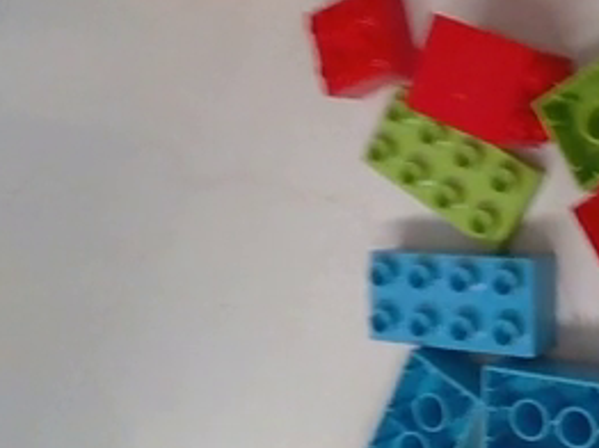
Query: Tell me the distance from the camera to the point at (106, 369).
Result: about 44.4 centimetres
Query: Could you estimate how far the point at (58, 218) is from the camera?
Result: about 46.0 centimetres
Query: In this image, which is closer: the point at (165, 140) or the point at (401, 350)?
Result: the point at (401, 350)
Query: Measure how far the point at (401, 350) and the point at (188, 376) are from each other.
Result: about 11.5 centimetres
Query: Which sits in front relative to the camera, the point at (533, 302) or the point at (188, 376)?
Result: the point at (533, 302)
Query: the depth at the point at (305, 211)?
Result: about 36.0 centimetres
